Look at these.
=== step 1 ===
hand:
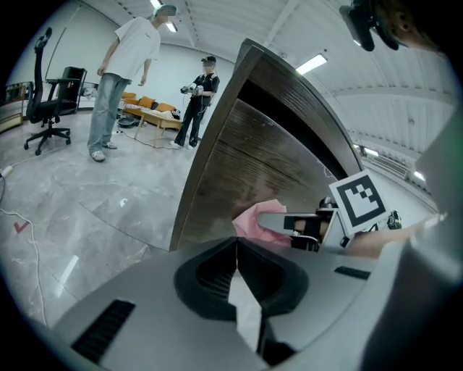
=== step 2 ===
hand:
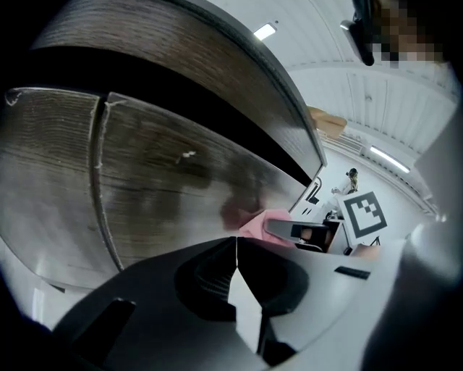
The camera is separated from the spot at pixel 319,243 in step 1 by twelve centimetres.
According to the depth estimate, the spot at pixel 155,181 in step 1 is eighty-eight centimetres from the camera.
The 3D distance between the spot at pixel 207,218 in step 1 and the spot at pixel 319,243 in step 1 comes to nineteen centimetres.
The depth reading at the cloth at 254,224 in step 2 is nineteen centimetres.
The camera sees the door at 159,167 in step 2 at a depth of eight centimetres.
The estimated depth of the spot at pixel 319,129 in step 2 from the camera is fourteen centimetres.
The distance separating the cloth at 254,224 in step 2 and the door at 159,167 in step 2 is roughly seventeen centimetres.
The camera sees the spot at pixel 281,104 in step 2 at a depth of nine centimetres.
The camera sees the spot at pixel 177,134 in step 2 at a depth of seven centimetres.
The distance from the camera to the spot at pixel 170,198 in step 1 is eighty-one centimetres.
